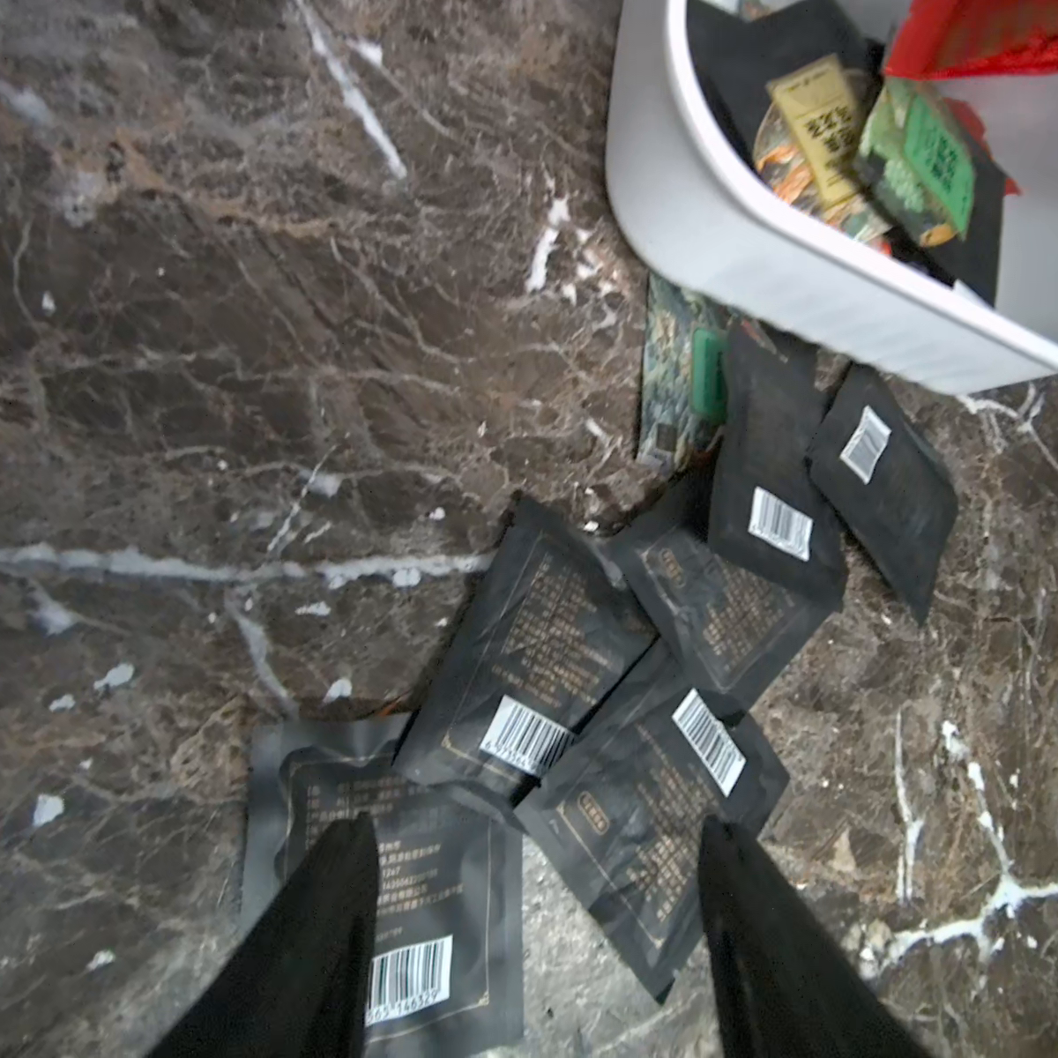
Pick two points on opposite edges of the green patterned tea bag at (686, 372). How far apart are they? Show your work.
True span ≈ 3.3 cm
Edges: (641, 369), (722, 376)
Apparent span = √((722 - 641)² + (376 - 369)²) = 81 px
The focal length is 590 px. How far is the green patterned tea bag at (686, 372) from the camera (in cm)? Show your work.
Distance = focal length × true span / apparent span = 590 × 3.3 / 81 = 24.0 cm
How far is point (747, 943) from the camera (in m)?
0.077
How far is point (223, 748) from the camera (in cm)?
15.8
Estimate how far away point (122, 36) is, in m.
0.170
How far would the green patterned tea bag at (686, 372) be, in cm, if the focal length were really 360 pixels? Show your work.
Distance = focal length × true span / apparent span = 360 × 3.3 / 81 = 14.7 cm
